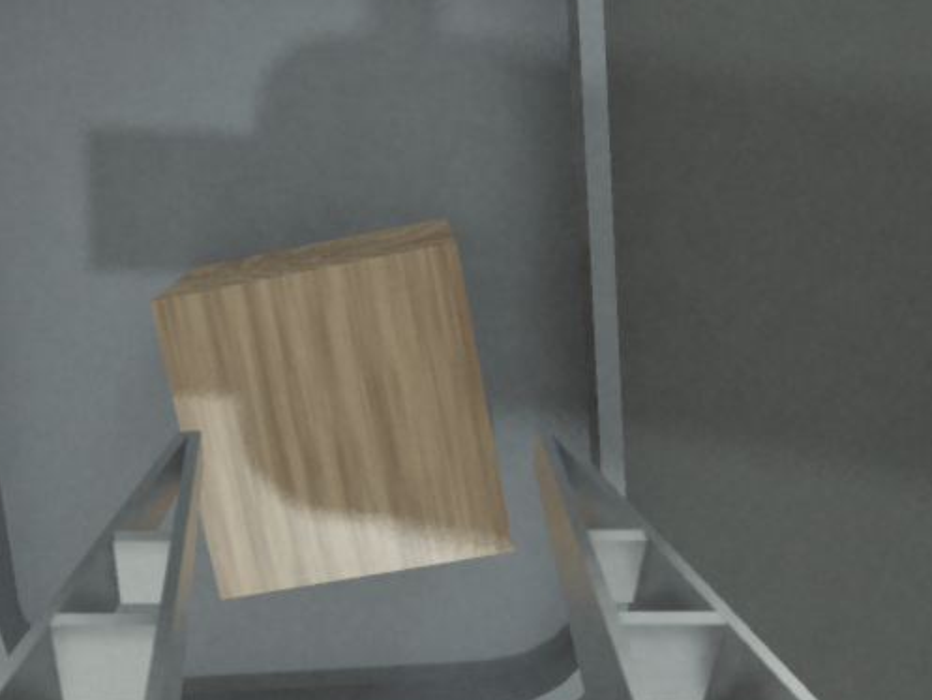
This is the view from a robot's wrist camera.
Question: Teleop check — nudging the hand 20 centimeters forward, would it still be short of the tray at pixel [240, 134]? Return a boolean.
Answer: False

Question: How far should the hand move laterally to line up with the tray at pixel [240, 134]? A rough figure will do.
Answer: Left: 2 centimeters

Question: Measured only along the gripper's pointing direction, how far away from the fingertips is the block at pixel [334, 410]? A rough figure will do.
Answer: 3 centimeters

